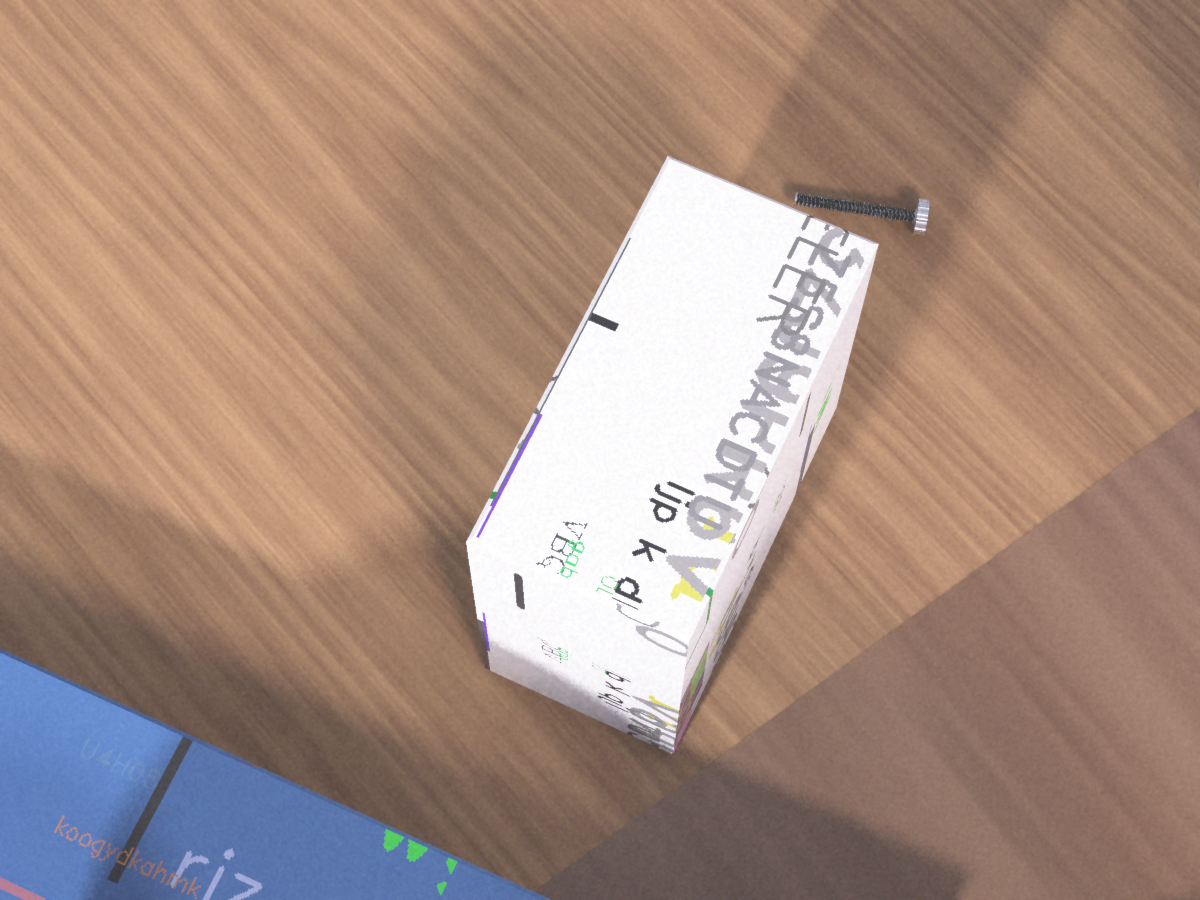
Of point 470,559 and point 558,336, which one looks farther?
point 558,336

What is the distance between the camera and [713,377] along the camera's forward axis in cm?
36.7

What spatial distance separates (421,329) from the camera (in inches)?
17.62

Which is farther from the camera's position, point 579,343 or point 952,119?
point 952,119

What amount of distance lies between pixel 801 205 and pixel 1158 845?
13.8 cm

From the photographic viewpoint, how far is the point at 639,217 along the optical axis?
1.238ft

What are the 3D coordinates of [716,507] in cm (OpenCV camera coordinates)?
(1.8, 0.9, 35.9)

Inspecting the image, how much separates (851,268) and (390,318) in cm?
11.0

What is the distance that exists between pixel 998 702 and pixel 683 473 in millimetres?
94

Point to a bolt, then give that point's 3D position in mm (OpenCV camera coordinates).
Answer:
(870,210), at (52, -46, 452)

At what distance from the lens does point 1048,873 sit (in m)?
0.409

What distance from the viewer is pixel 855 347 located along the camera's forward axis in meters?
0.447

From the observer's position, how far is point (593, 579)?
13.96 inches

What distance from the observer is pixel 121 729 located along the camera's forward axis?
15.06 inches

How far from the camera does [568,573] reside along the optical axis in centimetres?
35.5

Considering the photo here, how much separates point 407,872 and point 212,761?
3.7cm

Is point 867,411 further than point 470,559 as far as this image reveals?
Yes

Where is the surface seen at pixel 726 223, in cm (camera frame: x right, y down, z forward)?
(2.0, -3.7, 37.7)
